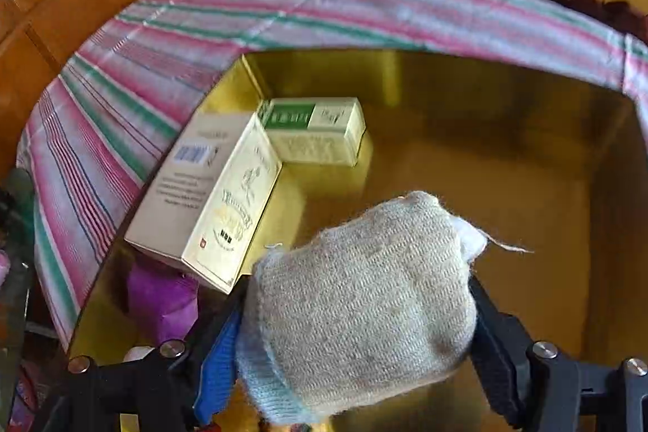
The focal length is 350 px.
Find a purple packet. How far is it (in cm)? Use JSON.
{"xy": [163, 295], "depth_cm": 15.1}
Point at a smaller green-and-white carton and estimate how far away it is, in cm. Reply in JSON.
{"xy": [315, 130], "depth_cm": 20.8}
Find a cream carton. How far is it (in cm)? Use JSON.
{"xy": [208, 205], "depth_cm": 16.5}
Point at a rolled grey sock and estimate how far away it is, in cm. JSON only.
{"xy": [365, 301], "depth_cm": 8.9}
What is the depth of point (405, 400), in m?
0.15
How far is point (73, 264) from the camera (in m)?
0.23
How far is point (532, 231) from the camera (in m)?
0.18
